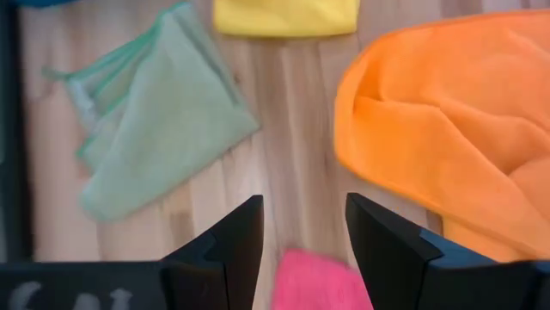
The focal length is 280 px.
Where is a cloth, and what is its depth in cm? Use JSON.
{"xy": [245, 17], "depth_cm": 31.7}
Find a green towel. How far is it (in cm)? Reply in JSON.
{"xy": [161, 106], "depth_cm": 34.8}
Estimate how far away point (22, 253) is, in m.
0.35
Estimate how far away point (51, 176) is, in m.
0.37
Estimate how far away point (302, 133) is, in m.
0.32
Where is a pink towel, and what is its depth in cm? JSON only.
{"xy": [318, 285], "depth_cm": 30.2}
